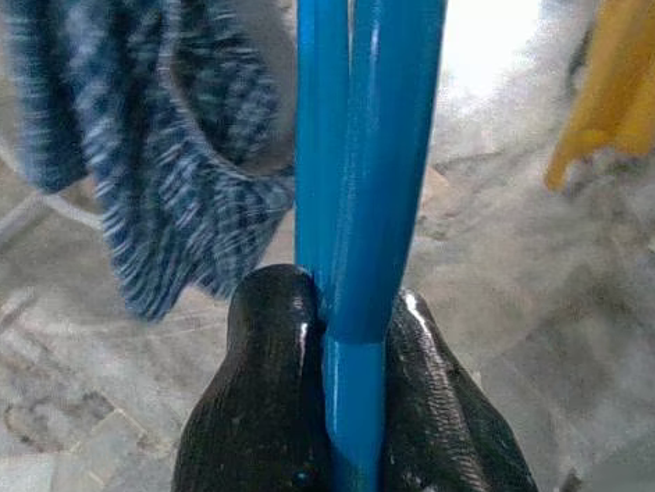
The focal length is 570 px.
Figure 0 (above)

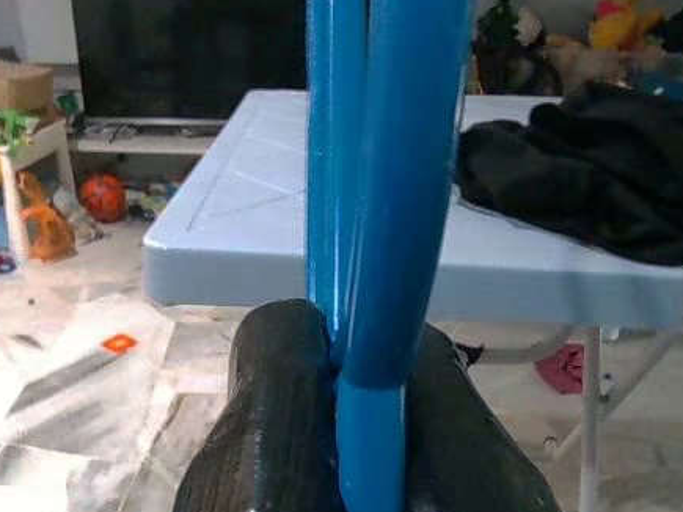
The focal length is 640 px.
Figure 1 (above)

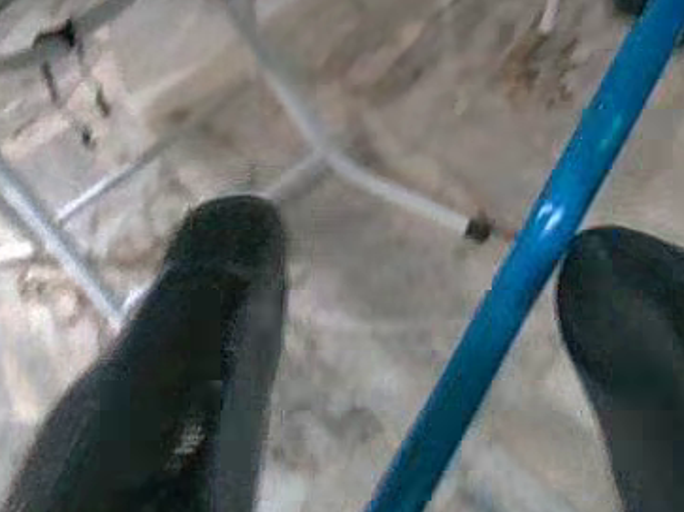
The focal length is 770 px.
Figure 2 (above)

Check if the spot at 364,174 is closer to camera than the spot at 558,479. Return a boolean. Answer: False
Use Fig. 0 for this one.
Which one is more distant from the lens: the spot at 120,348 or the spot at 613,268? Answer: Comparing the spot at 613,268 and the spot at 120,348, the more distant object is the spot at 613,268.
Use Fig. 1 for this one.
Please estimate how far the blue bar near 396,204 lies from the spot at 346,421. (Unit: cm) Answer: A string stretched from the blue bar near 396,204 to the spot at 346,421 would measure 2.2 cm.
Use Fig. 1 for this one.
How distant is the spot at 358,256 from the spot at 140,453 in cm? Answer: Going straight from the spot at 140,453 to the spot at 358,256 covers 136.1 cm.
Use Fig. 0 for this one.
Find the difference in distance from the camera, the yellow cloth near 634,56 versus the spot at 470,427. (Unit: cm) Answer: Along the optical axis, the yellow cloth near 634,56 is offset behind the spot at 470,427 by 83.0 cm.
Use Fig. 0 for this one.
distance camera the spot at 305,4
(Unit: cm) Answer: Along the camera's viewing axis, the spot at 305,4 is 11.2 cm out.
